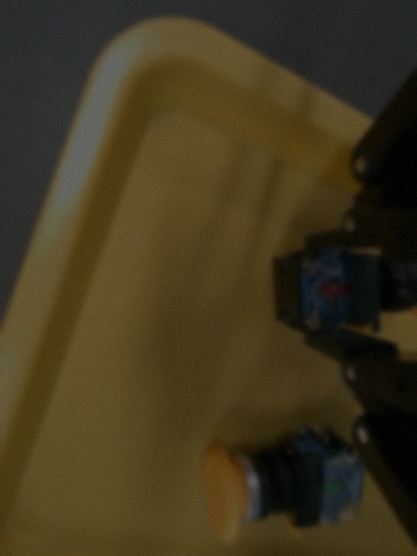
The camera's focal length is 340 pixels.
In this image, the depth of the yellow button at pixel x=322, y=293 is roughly 143 millimeters.
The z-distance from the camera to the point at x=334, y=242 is 131 millimeters.
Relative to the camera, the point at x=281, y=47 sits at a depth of 164 millimeters.
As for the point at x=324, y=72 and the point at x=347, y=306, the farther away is the point at x=324, y=72.
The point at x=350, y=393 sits 198 millimeters from the camera.
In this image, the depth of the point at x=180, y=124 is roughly 155 millimeters.
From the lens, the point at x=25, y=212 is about 145 millimeters away.
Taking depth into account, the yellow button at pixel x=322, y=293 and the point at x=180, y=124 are 100 millimeters apart.
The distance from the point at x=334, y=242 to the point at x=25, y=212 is 130 millimeters.
